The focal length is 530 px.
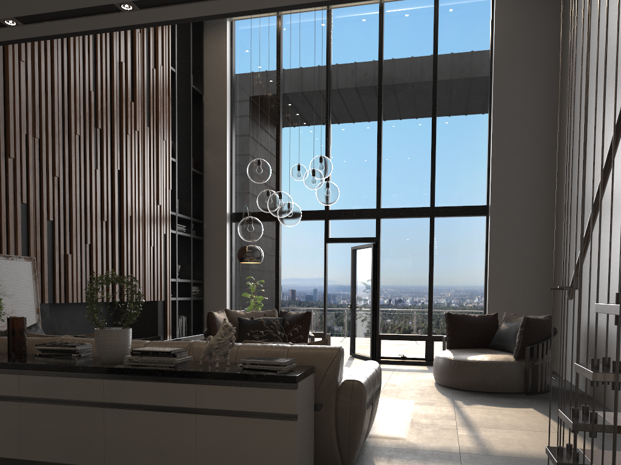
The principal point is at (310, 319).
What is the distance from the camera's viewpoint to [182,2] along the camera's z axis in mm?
2784

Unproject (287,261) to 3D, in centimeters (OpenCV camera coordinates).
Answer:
(-39, -98, 913)

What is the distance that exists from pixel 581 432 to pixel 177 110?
7.54 m

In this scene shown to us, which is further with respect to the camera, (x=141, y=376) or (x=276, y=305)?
(x=276, y=305)

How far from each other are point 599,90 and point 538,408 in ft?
11.8

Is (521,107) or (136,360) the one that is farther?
(521,107)

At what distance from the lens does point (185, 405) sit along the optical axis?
2.93 m

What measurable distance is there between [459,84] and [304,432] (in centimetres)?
731

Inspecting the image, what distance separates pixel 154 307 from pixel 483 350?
4490mm

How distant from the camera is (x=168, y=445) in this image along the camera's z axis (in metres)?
2.96

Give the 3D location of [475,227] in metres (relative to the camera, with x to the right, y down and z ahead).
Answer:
(2.60, -1.45, 8.38)

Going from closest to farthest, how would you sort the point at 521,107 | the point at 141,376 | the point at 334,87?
1. the point at 141,376
2. the point at 521,107
3. the point at 334,87

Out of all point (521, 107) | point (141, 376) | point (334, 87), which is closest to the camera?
point (141, 376)

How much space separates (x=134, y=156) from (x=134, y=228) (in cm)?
93

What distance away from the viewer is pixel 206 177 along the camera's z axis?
9.13m

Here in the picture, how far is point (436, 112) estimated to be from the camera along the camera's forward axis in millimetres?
8338

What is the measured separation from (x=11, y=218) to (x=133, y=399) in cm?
289

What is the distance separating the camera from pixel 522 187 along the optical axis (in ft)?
26.0

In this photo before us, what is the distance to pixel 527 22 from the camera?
7.82 metres

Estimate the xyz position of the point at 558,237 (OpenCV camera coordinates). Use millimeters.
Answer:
(3636, -1202, 7790)

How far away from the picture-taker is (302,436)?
2.91m

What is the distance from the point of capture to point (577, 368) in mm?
1890

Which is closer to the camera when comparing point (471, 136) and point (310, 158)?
point (471, 136)
